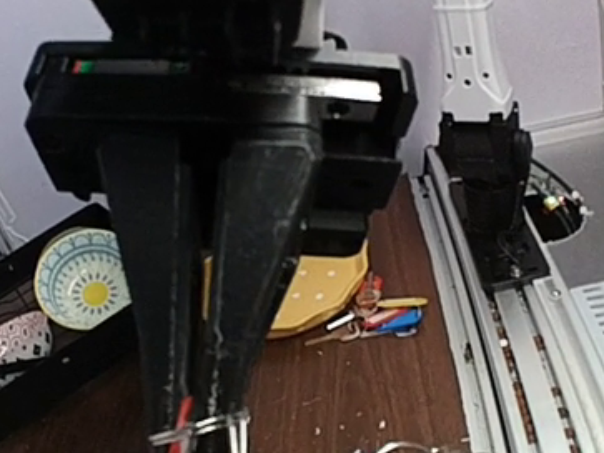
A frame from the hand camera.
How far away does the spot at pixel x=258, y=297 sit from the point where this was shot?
Approximately 11.5 cm.
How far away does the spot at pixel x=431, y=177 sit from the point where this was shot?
Approximately 72.0 cm.
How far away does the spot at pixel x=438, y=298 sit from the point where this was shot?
Approximately 53.6 cm.
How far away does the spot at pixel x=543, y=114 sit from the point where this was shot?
Approximately 73.6 cm.
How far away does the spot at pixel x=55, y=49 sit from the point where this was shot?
Approximately 12.8 cm.
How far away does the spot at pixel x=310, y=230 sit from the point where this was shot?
Approximately 16.5 cm.
